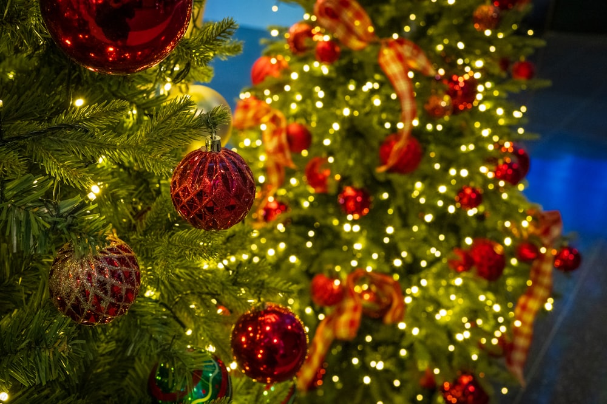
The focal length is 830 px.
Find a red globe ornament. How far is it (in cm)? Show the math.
Location: (213, 187)
Endpoints: (209, 140), (215, 229)
Size in the image = sqrt((215 - 209)**2 + (229 - 140)**2) = 89 px
Real size ~ 8.7 cm
Depth = focal length * real size / size in the image = 830 * 8.7 / 89 = 81.1 cm
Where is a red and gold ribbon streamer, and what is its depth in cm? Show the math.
Location: (534, 294)
Endpoints: (515, 376), (555, 211)
Size in the image = sqrt((555 - 515)**2 + (376 - 211)**2) = 170 px
Real size ~ 40.6 cm
Depth = focal length * real size / size in the image = 830 * 40.6 / 170 = 198.2 cm
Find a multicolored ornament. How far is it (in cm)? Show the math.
Location: (94, 283)
Endpoints: (51, 295), (138, 270)
Size in the image = sqrt((138 - 51)**2 + (295 - 270)**2) = 91 px
Real size ~ 8.2 cm
Depth = focal length * real size / size in the image = 830 * 8.2 / 91 = 74.8 cm
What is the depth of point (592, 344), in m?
2.493
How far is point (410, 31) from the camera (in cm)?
188.5
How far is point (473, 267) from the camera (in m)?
1.837
